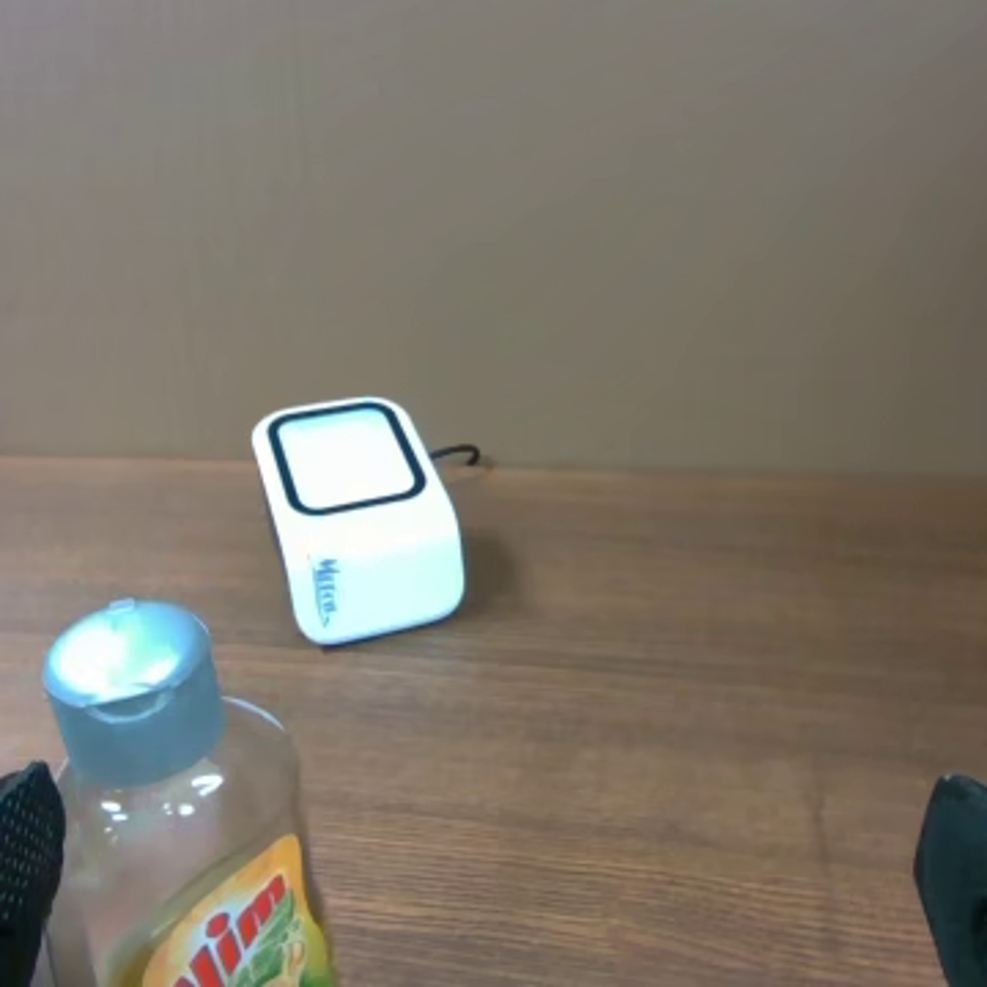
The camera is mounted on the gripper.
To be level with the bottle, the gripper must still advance 5.7 centimetres.
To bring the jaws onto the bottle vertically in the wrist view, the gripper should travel 7.9 centimetres down.
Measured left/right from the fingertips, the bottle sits 6.2 centimetres left.
